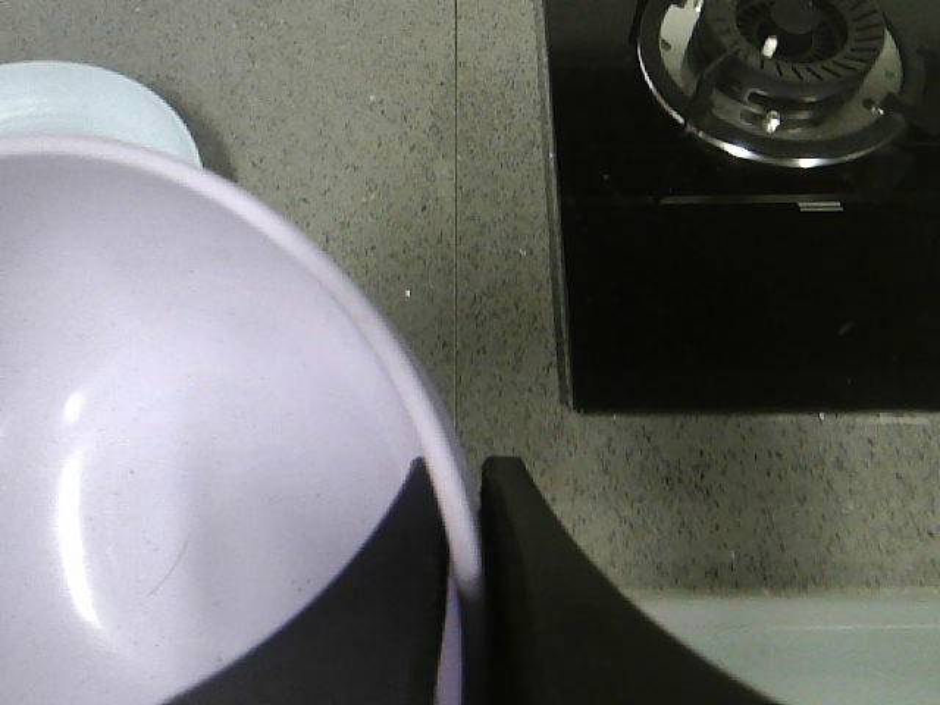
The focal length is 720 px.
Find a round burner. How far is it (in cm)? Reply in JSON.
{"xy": [777, 66], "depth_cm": 43.3}
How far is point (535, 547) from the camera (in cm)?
8.7
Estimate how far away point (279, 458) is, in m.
0.142
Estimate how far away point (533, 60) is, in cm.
48.7
